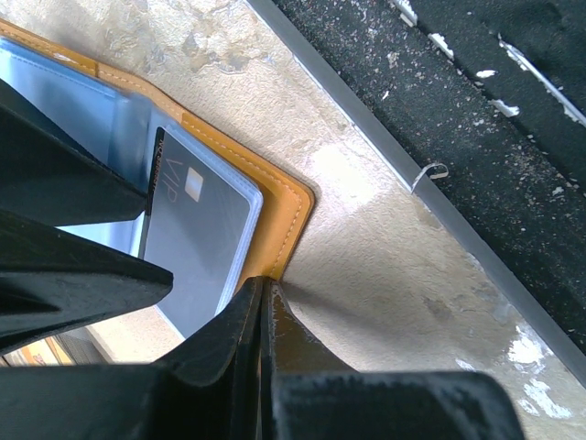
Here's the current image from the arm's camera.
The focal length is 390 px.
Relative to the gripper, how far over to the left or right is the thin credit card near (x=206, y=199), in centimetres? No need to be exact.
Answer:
left by 2 cm
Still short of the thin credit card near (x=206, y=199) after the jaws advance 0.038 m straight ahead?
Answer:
no
